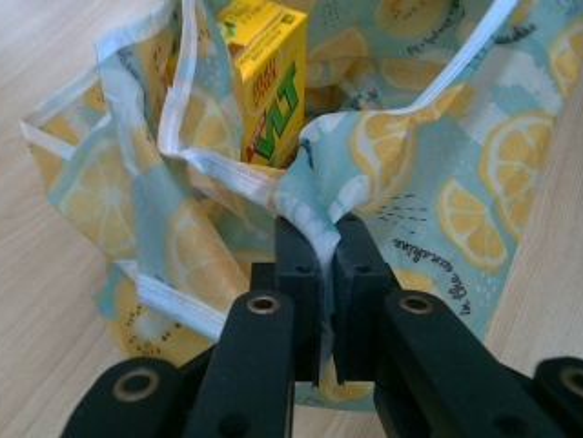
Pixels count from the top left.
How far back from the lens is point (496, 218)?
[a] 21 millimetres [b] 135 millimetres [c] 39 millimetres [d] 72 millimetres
[b]
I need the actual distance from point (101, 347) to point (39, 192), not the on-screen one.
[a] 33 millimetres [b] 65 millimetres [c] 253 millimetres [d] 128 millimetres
[d]
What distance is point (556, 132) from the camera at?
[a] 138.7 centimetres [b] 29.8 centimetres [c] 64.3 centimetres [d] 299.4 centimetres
[b]
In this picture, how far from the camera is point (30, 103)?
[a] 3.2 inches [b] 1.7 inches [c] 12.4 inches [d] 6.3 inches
[c]
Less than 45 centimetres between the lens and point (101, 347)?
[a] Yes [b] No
[a]
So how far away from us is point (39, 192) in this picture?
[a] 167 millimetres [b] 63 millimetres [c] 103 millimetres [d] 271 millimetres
[d]
